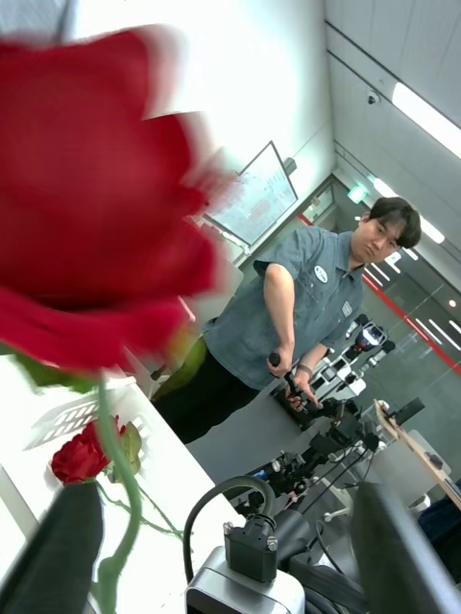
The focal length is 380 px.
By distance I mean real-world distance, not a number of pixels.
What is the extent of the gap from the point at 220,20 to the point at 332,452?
8.941 feet

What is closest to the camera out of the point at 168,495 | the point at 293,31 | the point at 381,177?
the point at 168,495

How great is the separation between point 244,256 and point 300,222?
1231mm

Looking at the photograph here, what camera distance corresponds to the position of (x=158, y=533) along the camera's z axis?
0.686 metres

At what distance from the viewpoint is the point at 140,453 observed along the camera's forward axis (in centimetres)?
77.0

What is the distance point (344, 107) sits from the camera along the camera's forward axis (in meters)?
4.317

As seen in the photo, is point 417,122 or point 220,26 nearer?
point 220,26

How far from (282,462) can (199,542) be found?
0.599 metres

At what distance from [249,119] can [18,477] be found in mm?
3564

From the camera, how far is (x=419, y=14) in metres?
2.556

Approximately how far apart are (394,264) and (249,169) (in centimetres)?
304.2

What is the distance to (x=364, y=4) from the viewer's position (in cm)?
284.0

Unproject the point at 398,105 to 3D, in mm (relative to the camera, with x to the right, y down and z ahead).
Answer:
(1533, -1832, 3372)

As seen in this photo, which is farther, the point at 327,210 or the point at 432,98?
the point at 327,210

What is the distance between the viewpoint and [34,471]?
59.6 centimetres

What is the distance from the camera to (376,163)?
189.72 inches

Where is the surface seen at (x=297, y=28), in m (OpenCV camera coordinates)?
(0.561, -2.282, 3.041)

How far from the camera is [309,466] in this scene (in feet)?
3.900

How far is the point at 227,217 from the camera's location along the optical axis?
13.548 ft

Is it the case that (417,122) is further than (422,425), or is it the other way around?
(422,425)

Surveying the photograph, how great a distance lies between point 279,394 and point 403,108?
10.427 ft

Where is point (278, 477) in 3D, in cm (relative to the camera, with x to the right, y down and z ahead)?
(16.5, 57.0, 125.1)

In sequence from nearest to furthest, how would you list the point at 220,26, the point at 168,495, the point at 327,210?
the point at 168,495
the point at 220,26
the point at 327,210
